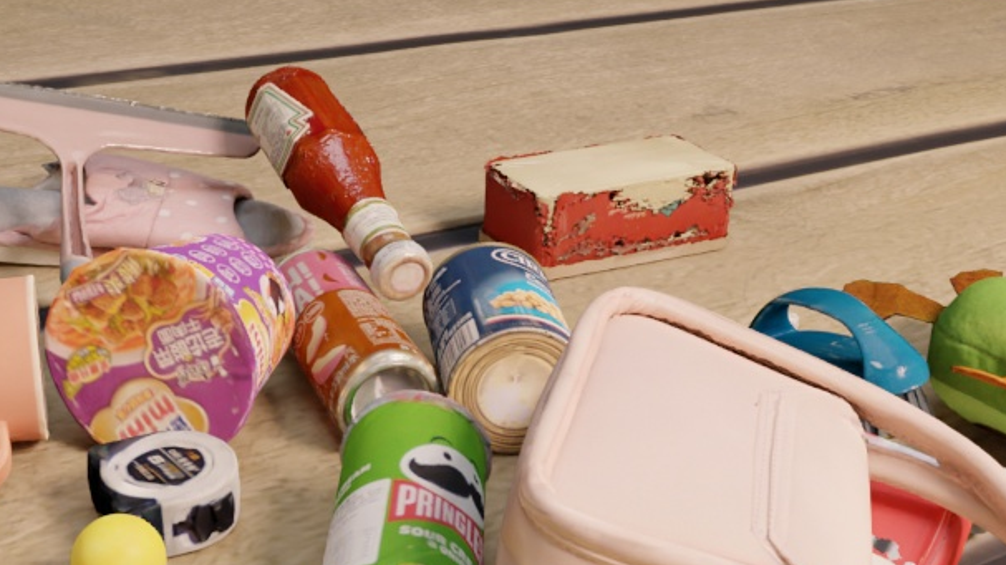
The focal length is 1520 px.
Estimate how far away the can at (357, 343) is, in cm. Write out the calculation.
Opposite edges: (301, 251), (381, 392)
Actual size across the view: about 8.9 cm
Size in the image = sqrt((381 - 301)^2 + (392 - 251)^2) = 162 px
Distance from the camera = focal length * actual size / size in the image = 1520 * 8.9 / 162 = 83.5 cm
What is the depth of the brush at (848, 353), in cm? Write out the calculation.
Opposite edges: (753, 319), (932, 405)
Actual size across the view: about 10.6 cm
Size in the image = sqrt((932 - 753)^2 + (405 - 319)^2) = 199 px
Distance from the camera = focal length * actual size / size in the image = 1520 * 10.6 / 199 = 81.0 cm
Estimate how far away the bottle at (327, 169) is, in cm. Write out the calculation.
Opposite edges: (262, 74), (420, 292)
Actual size across the view: about 16.0 cm
Size in the image = sqrt((420 - 262)^2 + (292 - 74)^2) = 269 px
Distance from the camera = focal length * actual size / size in the image = 1520 * 16.0 / 269 = 90.4 cm
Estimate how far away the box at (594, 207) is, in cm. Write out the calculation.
Opposite edges: (481, 226), (732, 192)
Actual size across the view: about 17.4 cm
Size in the image = sqrt((732 - 481)^2 + (226 - 192)^2) = 253 px
Distance from the camera = focal length * actual size / size in the image = 1520 * 17.4 / 253 = 104.5 cm
